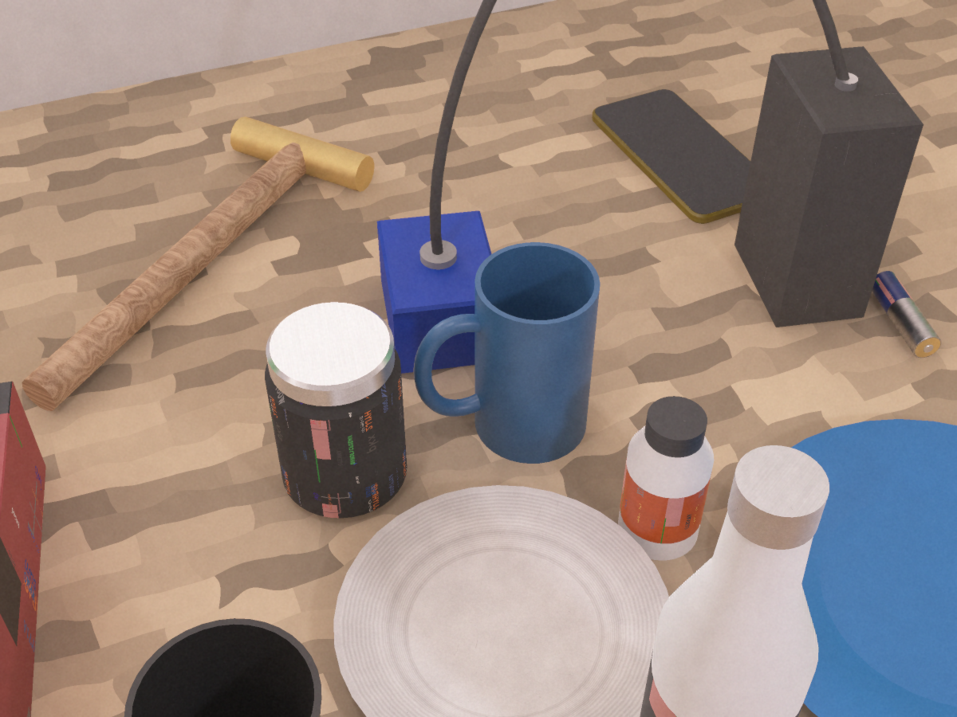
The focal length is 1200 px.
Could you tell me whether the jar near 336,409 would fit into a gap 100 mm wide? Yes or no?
Yes.
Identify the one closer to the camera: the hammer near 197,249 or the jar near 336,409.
The jar, it seems.
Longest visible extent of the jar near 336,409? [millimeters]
118 mm.
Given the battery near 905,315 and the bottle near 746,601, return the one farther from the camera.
The battery is further.
